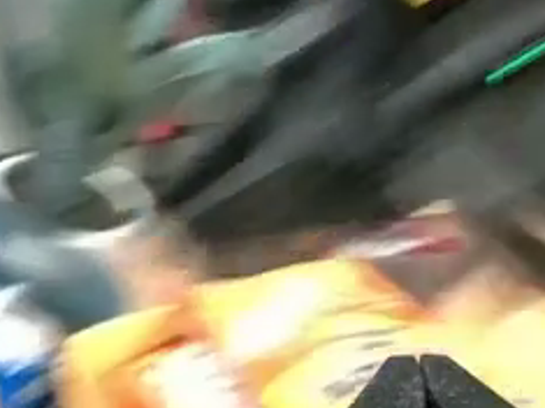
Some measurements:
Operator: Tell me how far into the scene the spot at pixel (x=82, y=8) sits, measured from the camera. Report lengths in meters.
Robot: Estimated at 0.440 meters.
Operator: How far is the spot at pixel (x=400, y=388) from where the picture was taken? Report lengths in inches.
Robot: Roughly 3.5 inches from the viewpoint.
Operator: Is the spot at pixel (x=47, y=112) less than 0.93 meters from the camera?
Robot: yes
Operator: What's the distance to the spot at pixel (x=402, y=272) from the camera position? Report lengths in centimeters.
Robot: The spot at pixel (x=402, y=272) sits about 56.5 centimeters away.
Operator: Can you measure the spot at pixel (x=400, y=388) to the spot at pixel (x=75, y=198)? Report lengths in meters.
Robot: I'd say 0.402 meters.
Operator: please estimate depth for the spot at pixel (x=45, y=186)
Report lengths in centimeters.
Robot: Looks like 46.8 centimeters.
